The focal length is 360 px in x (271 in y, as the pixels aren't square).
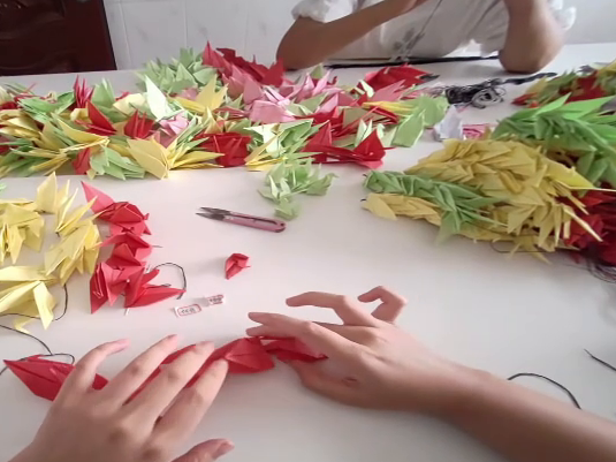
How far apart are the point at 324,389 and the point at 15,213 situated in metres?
0.378

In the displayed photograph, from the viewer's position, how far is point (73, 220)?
34.2cm

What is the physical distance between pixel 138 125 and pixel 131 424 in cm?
49.4

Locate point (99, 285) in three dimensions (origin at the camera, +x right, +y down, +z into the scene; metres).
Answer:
(-0.180, 0.062, 0.283)

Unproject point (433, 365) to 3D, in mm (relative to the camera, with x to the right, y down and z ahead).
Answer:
(80, 120, 269)

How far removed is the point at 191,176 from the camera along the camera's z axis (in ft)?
1.601

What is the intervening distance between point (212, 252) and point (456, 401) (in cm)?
25.1

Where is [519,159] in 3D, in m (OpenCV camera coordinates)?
(0.179, -0.081, 0.429)

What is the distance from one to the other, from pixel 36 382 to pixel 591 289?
1.649ft

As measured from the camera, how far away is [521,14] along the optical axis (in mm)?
810

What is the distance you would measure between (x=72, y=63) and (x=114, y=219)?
149.2 centimetres

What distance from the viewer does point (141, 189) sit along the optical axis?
0.450 m

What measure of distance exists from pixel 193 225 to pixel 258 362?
0.737ft

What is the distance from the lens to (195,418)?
0.183 meters

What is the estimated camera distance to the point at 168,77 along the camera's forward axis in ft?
2.438

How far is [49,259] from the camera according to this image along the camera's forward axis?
30.0cm

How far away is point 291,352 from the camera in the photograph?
29.1 centimetres

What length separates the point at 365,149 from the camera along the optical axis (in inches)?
21.89
